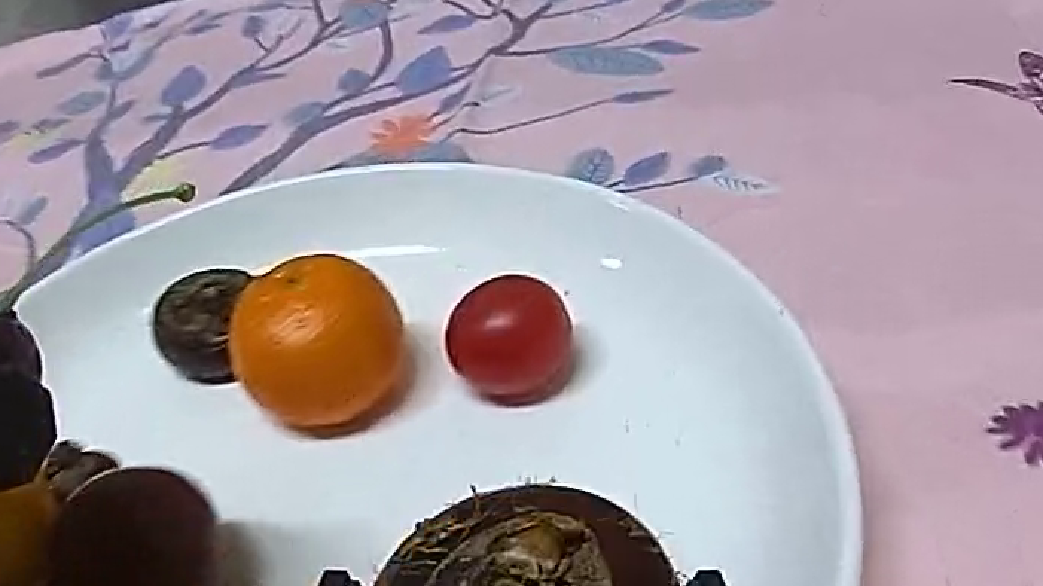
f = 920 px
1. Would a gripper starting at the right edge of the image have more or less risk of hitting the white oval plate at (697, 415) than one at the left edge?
more
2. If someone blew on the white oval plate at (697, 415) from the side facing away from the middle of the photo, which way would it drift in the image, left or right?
left
